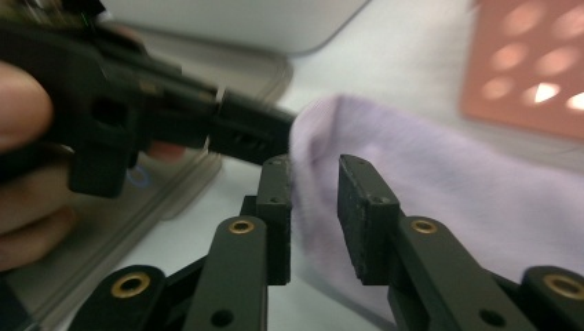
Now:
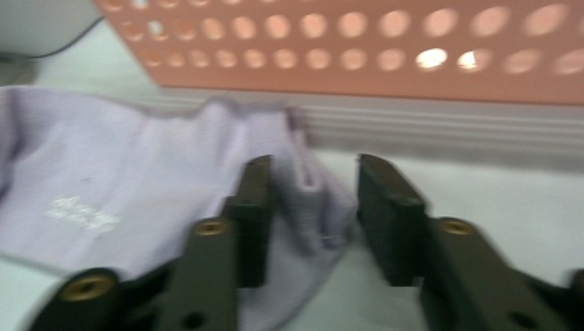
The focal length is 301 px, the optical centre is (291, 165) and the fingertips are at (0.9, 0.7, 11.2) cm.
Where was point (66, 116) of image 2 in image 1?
[383, 137]
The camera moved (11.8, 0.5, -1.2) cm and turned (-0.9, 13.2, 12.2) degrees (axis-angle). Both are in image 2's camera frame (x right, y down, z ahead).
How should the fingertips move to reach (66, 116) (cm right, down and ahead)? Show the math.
Match in image 1: (383, 137)
Lens distortion: small
Without the rotation = (383, 137) rotated by (0.9, -13.2, -12.2) degrees = (304, 123)
Shift in x = 304 − 66 = 238 px
Pixels from centre = 304 − 291 = 13 px
Depth = (focal length × move right − pixels from centre × move ahead) / shift = (301 × 11.8 − 13 × (-1.2)) / 238 = (3551.8 − (-15.6)) / 238 = 3567.4 / 238 = 15.0 cm
Right of the camera = (x − centre x) × depth / focal length = (66 − 291) × 15.0 / 301 = -11.2 cm
Down from the camera = (y − centre y) × depth / focal length = (116 − 165) × 15.0 / 301 = -2.4 cm
From the fingertips = (right, down, depth) − fingertips = (-11.2, -2.4, 15.0) − (0.9, 0.7, 11.2) = (-12.1, -3.1, 3.8) cm
Between the fingers? no
